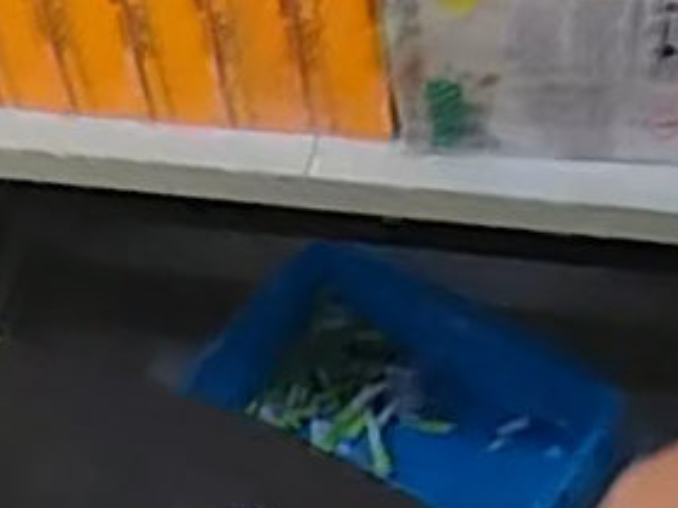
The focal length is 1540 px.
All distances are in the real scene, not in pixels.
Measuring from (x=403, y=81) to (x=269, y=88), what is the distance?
0.217 ft

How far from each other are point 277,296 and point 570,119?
0.958 m

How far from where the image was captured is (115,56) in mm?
717

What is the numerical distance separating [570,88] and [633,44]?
0.037 meters

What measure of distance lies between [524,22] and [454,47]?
3.4 cm

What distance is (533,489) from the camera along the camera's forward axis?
4.732ft

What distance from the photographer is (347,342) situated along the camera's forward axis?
1.603m

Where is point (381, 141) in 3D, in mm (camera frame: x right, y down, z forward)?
(20, -52, 712)

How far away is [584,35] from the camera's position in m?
0.630

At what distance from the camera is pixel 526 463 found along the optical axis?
1463 millimetres

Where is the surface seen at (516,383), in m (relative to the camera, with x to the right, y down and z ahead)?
(0.176, 0.128, 1.518)

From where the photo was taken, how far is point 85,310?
1656mm

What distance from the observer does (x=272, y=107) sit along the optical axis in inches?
28.00

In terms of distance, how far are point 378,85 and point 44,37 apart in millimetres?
156

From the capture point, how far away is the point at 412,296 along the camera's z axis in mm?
1538

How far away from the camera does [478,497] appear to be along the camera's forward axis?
1.450 m

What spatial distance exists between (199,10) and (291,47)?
0.140 ft

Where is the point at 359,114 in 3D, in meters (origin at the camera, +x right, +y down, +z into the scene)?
(0.010, -0.064, 0.708)
